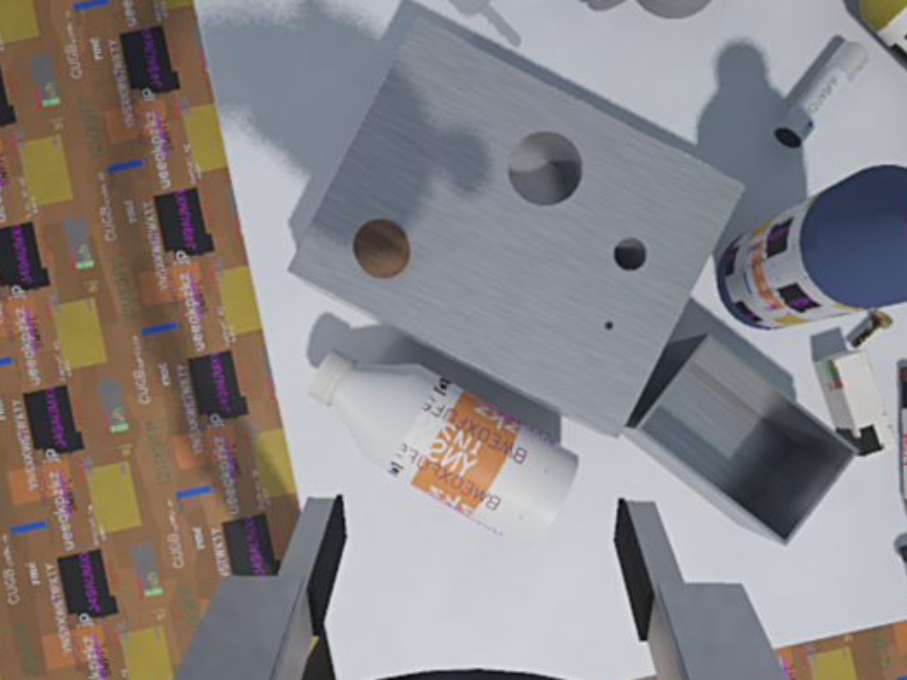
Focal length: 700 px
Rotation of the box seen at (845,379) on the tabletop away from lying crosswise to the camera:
72°
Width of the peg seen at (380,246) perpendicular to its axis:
28 mm
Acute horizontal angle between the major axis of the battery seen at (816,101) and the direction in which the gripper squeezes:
52°
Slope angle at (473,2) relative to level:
2°
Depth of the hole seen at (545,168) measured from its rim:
44 mm
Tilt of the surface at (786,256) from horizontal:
90°
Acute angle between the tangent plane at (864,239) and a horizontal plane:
62°
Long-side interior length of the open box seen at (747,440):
95 mm
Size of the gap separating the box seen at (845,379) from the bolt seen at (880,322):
4 mm
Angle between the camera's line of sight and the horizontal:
85°
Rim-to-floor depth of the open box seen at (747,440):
58 mm
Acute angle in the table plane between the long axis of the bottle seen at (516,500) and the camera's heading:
61°
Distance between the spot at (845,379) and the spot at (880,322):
48 mm
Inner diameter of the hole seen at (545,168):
39 mm
